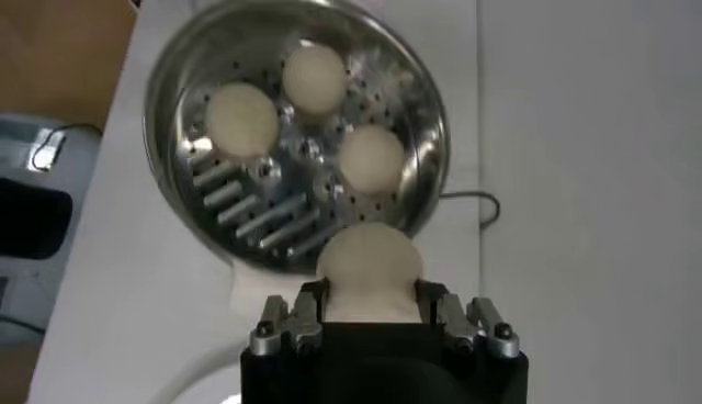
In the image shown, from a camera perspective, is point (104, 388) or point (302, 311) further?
point (104, 388)

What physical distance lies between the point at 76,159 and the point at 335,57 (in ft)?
2.929

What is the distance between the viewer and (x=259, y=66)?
0.427 m

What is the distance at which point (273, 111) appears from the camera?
392mm

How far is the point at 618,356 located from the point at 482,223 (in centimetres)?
34.4

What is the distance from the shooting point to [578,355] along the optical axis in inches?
24.13

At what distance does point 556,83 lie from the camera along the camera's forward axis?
0.740 meters

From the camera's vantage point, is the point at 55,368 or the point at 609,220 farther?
the point at 609,220

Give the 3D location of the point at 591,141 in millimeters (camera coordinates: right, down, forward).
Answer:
(487, -128, 733)

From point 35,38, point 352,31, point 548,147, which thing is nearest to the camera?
point 352,31

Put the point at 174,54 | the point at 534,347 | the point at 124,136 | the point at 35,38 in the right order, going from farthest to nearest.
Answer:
1. the point at 35,38
2. the point at 534,347
3. the point at 124,136
4. the point at 174,54

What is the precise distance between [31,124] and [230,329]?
901 mm

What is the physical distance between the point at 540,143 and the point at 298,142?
50.7cm

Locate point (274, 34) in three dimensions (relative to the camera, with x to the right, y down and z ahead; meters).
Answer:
(-0.094, -0.197, 0.416)

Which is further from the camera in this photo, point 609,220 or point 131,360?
point 609,220

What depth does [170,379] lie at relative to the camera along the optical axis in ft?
1.472

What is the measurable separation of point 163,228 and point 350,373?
1.453 feet

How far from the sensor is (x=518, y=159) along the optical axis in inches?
26.24

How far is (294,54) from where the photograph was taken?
403mm

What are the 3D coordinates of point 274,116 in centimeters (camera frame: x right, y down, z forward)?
(-8.7, -9.4, 39.0)

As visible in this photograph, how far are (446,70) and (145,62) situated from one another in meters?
0.510

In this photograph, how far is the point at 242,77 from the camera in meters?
0.421

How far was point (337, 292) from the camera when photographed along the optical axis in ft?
0.740
